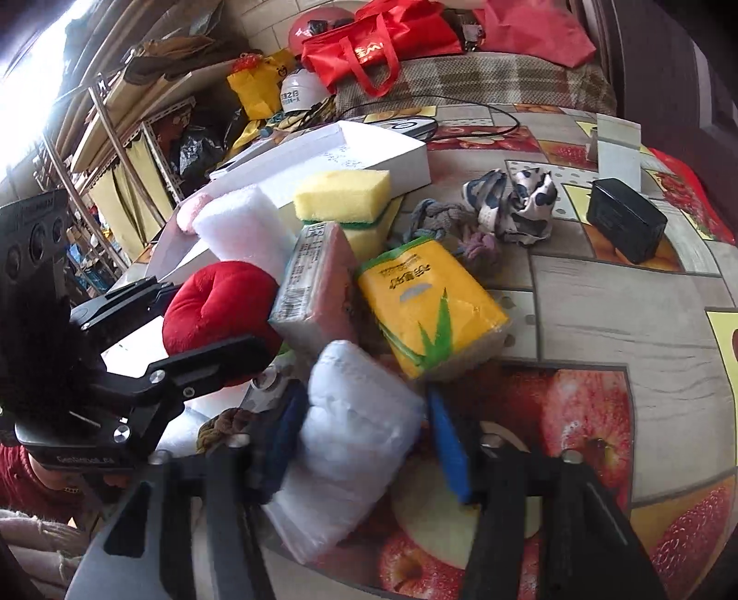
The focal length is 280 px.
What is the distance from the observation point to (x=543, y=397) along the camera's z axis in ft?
0.36

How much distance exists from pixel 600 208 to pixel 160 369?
0.28m

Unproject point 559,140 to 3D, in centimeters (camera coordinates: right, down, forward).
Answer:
(27.1, -24.1, 27.2)

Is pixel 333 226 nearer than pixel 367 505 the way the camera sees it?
No

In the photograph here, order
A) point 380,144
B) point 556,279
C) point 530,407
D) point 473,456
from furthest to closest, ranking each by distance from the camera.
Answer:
point 380,144, point 556,279, point 530,407, point 473,456

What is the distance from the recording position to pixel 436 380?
12.0 centimetres

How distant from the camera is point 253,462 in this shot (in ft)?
0.23

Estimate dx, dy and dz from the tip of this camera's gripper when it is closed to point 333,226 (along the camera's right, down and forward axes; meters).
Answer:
(-0.018, -0.083, 0.020)

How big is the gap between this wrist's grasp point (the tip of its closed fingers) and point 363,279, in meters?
0.06

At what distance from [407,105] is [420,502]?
771 millimetres

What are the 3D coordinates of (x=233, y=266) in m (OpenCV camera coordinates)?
(-0.063, -0.022, 0.124)

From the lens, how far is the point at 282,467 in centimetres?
7.5

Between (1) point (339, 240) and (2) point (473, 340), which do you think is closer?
(2) point (473, 340)

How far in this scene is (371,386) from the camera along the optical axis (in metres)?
0.10

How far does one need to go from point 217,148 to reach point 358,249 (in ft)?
3.28

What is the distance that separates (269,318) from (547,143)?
0.40 metres

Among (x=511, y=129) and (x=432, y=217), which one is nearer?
(x=432, y=217)

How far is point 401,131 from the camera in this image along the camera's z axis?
35.3 cm

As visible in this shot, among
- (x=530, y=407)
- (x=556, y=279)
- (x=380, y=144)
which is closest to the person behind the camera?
(x=530, y=407)

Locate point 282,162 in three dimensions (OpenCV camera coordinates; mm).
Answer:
(-130, -237, 390)

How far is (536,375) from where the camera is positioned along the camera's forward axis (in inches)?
4.62

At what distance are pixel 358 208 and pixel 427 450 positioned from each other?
0.14 metres

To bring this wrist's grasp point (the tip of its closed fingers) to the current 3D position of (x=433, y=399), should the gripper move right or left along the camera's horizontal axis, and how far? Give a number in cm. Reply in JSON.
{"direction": "right", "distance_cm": 2.6}

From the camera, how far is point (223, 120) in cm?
86.1

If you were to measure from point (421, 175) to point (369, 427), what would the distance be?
0.24 m

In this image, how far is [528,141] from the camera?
28.4cm

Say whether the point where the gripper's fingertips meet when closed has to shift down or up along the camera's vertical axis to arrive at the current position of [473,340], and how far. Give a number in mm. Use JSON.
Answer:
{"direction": "up", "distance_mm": 25}
